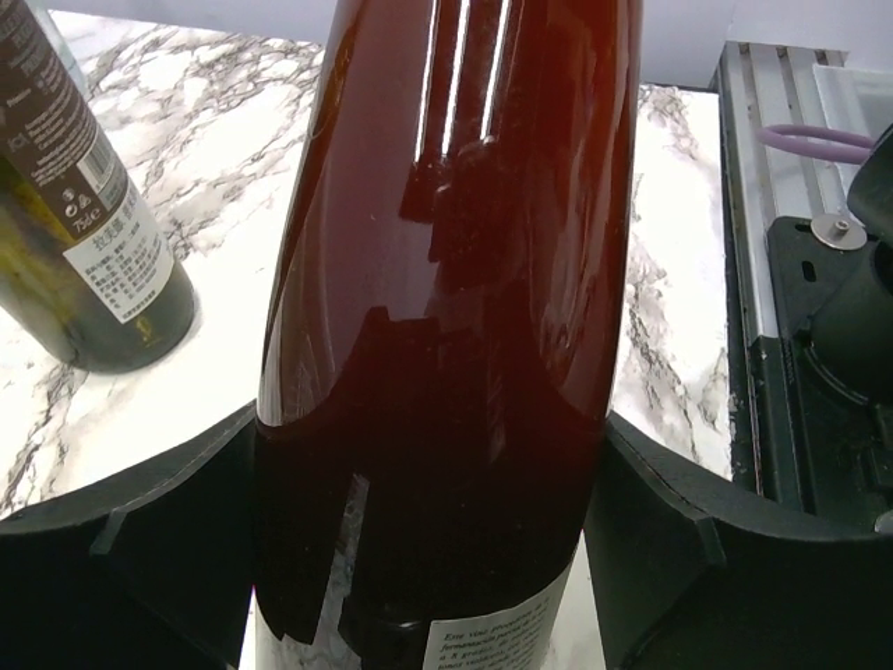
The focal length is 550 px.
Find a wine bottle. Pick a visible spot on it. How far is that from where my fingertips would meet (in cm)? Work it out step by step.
Where the fingertips would meet: pixel (426, 411), depth: about 14.9 cm
Wine bottle: pixel (447, 279), depth: about 8.3 cm
Forward = object depth - fingertip depth = 8.3 - 14.9 = -6.6 cm
Right of the fingertips: about 0.6 cm
Down from the fingertips: about -2.8 cm
Straight-line distance = sqrt(forward^2 + right^2 + down^2) = sqrt((-6.6)^2 + 0.6^2 + (-2.8)^2) = 7.2 cm
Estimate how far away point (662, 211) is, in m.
0.339
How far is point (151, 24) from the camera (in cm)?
48.9
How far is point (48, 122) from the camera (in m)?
0.183
